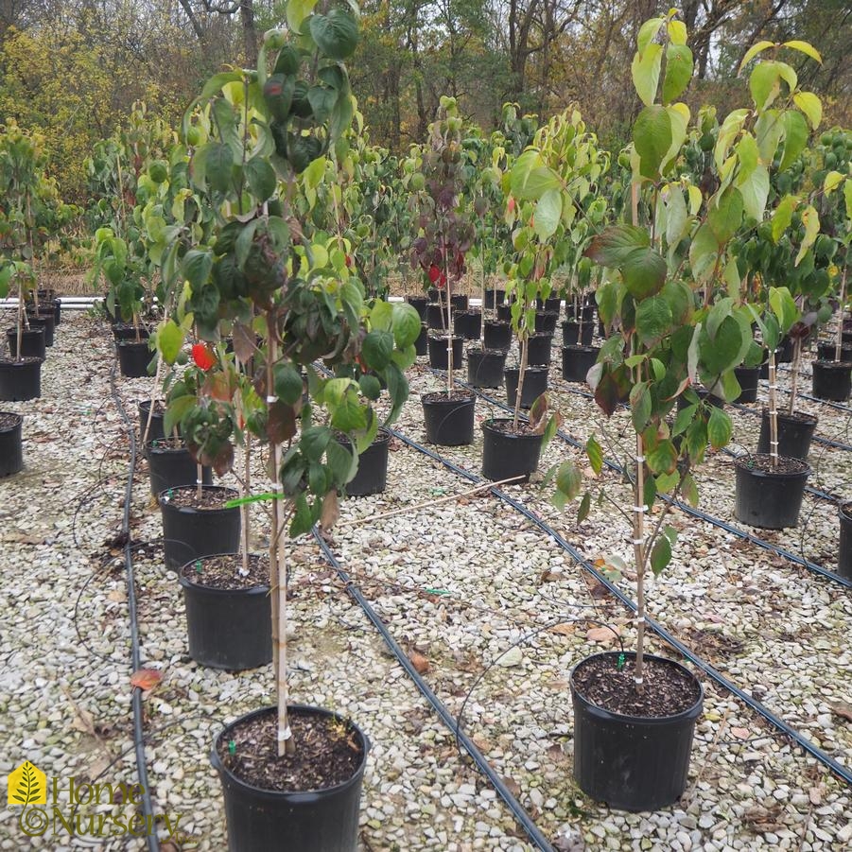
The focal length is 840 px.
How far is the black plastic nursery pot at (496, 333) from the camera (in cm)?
823.4
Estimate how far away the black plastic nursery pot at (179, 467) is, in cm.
416.4
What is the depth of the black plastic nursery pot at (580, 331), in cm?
857.0
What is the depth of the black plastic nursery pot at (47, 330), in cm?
835.2
